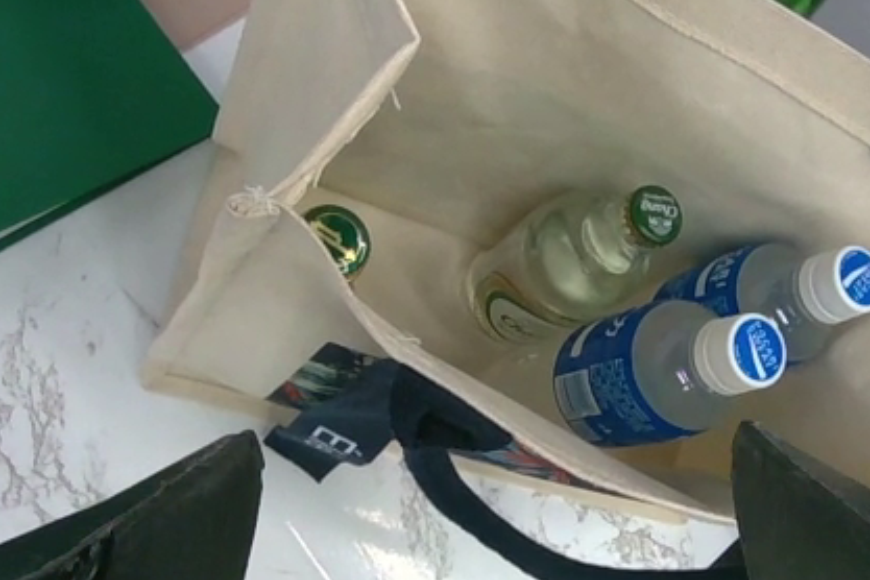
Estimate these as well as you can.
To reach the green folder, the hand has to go left.
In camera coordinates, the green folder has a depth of 38 centimeters.
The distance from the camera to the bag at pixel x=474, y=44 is 33 centimeters.
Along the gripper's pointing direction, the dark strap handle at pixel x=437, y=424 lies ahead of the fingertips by 6 centimeters.
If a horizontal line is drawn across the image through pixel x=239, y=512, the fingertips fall above it.
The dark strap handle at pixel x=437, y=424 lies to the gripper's left.
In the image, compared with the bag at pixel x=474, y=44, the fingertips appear lower.
